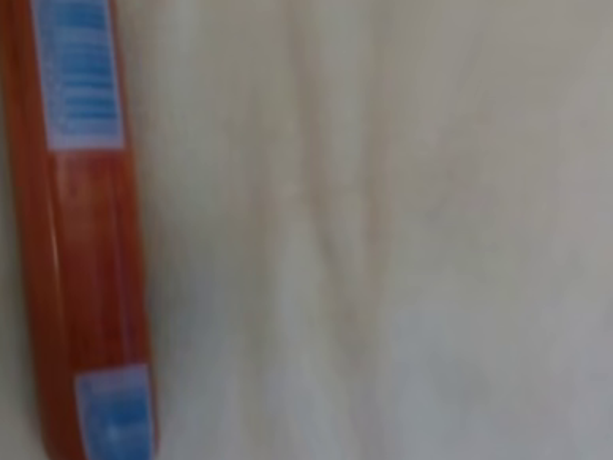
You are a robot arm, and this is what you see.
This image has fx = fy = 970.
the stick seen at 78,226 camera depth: 216 mm
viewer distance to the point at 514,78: 249 mm
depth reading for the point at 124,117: 226 mm
